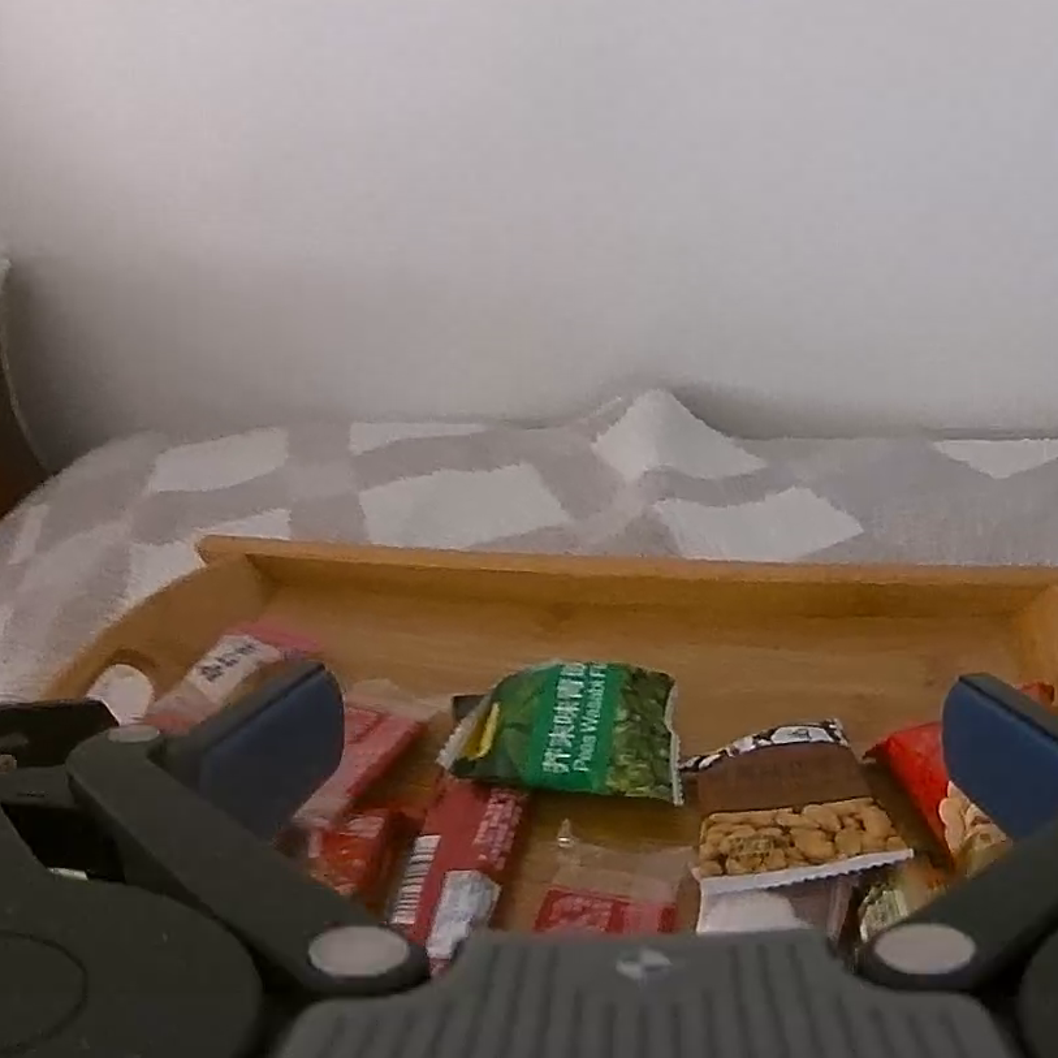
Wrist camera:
[request] To widen the gap between the green pea packet at (581, 730) and the peanut bar, which way in the picture should the green pea packet at (581, 730) be slid, right or left?
[reply] left
[request] Which half of the frame is the worse place to drop a tool that must not touch the peanut bar, right or left?
[reply] right
[request] The arm nudges the green pea packet at (581, 730) directly toward the pink-ended sweet. In which image direction does the green pea packet at (581, 730) move, left or right?
[reply] left
